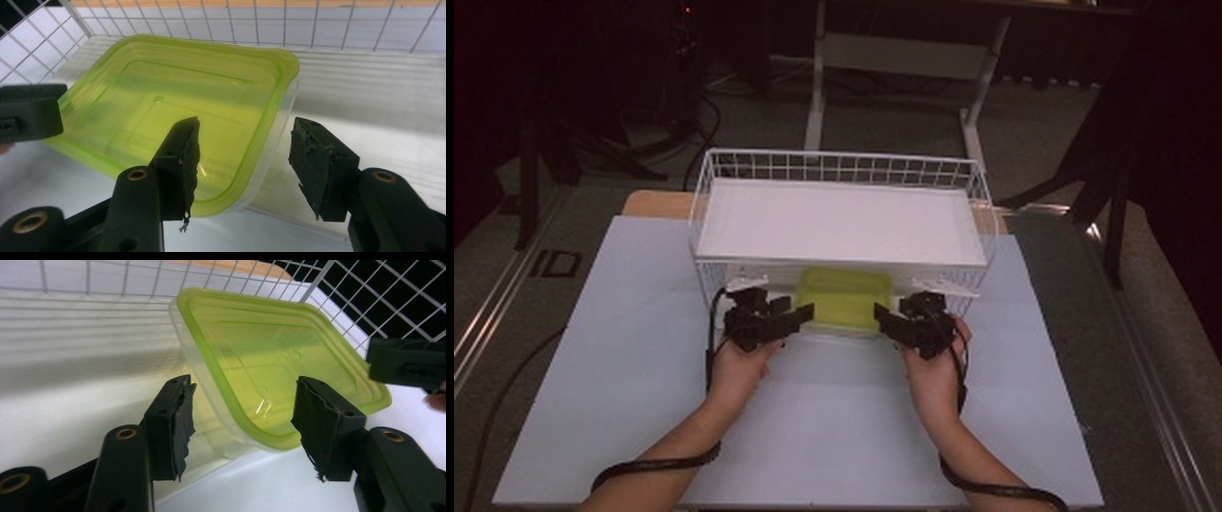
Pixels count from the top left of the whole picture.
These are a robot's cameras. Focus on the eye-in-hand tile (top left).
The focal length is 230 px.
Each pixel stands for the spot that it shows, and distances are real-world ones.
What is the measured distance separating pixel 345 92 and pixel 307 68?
0.039 m

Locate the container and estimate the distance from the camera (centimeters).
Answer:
(158, 98), 20.5 centimeters

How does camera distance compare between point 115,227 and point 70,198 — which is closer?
point 115,227

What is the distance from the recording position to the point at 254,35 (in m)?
0.242

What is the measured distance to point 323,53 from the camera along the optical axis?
20.8cm

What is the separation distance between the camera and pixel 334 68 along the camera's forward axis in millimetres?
195

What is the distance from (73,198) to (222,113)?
0.145 m

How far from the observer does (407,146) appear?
146 mm

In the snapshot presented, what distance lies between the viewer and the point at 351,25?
223mm

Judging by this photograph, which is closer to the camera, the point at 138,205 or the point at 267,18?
the point at 138,205

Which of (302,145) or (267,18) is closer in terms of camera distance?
(302,145)

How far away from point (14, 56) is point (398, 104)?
1.630 ft

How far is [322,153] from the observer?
0.077 m

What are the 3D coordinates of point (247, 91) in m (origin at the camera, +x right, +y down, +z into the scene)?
(0.021, -0.028, 0.192)

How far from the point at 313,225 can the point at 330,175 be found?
7.8 cm

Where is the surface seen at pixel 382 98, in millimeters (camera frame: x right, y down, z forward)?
(119, -20, 169)

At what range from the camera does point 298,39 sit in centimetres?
22.1

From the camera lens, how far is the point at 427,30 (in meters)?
0.200
